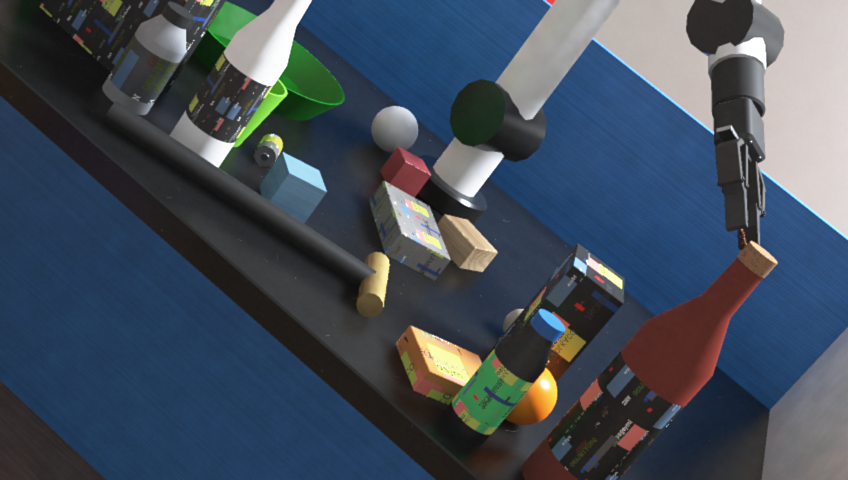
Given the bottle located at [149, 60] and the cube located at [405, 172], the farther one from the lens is the cube.
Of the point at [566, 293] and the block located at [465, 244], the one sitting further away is the block located at [465, 244].
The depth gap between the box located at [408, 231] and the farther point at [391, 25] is 0.57 m.
